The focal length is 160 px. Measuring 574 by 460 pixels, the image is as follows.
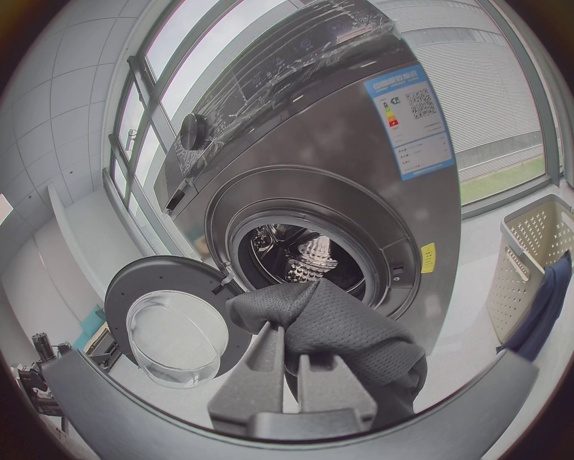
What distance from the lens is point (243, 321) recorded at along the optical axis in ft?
0.33

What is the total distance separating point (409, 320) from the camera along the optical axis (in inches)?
9.41

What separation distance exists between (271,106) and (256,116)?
2.1 cm

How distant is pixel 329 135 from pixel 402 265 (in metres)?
0.21

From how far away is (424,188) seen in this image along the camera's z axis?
132 mm

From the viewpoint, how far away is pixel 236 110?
0.16 m

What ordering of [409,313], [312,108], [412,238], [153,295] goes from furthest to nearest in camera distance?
[153,295]
[409,313]
[412,238]
[312,108]

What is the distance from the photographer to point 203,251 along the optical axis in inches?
15.66

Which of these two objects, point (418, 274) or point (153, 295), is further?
point (153, 295)

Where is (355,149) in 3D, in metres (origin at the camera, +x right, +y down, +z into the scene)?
(0.072, -0.083, 0.144)

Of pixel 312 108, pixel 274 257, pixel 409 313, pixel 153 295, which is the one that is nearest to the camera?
pixel 312 108

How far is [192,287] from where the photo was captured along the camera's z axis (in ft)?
1.11

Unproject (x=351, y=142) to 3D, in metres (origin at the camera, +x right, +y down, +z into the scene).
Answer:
(0.067, -0.091, 0.142)

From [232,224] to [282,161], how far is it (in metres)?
0.17

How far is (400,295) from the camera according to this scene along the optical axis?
0.22 meters

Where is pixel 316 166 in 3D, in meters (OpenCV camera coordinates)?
(0.035, -0.073, 0.172)

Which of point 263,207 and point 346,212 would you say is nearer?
point 346,212

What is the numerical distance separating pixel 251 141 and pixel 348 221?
16.6 centimetres

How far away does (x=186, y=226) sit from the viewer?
364mm

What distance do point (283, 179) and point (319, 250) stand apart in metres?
0.47

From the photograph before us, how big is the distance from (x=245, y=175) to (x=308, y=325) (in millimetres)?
206

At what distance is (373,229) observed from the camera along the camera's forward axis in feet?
0.63
